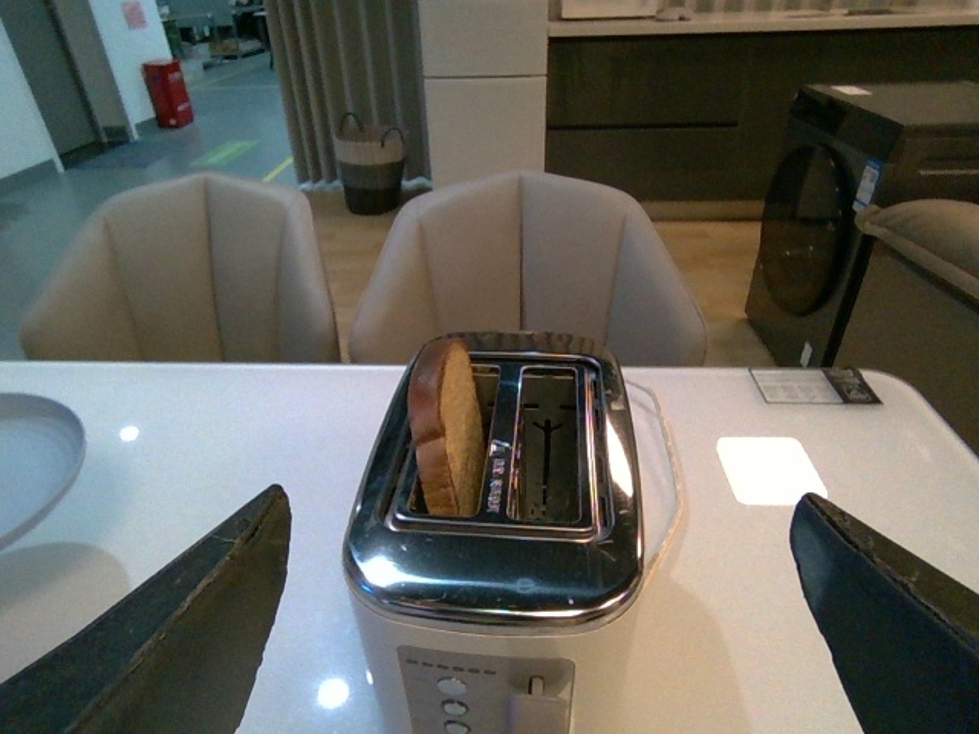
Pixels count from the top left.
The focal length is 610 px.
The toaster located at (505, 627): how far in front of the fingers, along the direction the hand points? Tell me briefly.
Estimated 9.9 cm.
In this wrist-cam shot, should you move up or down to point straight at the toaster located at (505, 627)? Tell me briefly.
Shift down.
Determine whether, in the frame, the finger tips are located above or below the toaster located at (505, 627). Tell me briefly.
In the frame, the finger tips are above the toaster located at (505, 627).
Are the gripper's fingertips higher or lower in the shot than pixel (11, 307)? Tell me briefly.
The gripper's fingertips are lower in the shot.
